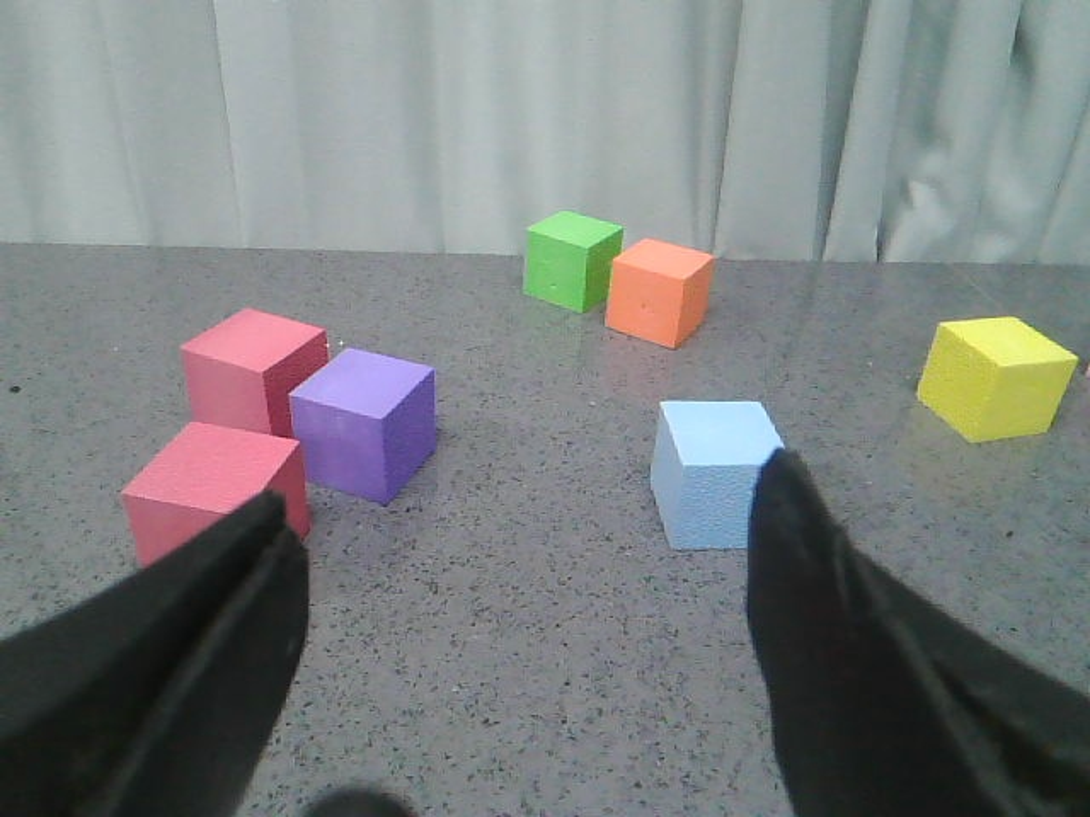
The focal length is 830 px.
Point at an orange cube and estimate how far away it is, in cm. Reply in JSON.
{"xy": [659, 285], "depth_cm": 63.1}
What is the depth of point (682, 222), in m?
0.792
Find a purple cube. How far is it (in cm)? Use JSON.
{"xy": [365, 409], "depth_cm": 45.6}
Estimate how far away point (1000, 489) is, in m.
0.518
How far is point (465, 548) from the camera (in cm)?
45.2
